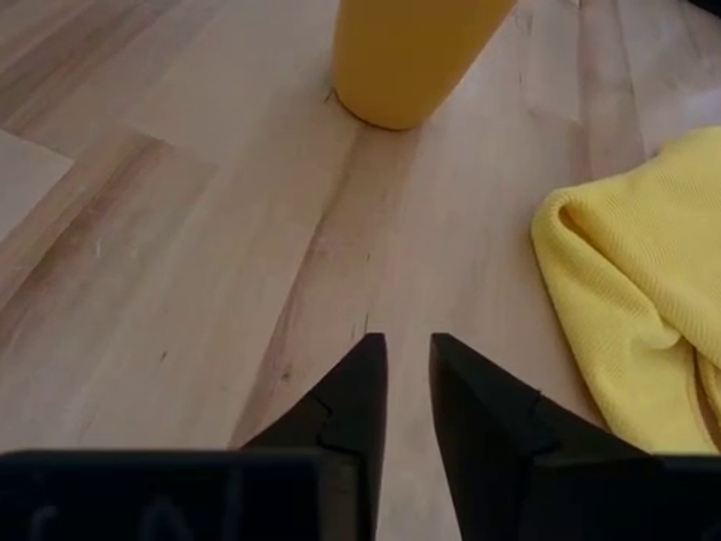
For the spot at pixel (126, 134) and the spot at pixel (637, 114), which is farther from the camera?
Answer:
the spot at pixel (637, 114)
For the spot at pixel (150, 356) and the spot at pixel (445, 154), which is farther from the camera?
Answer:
the spot at pixel (445, 154)
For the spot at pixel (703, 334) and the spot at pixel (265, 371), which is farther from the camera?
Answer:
the spot at pixel (703, 334)
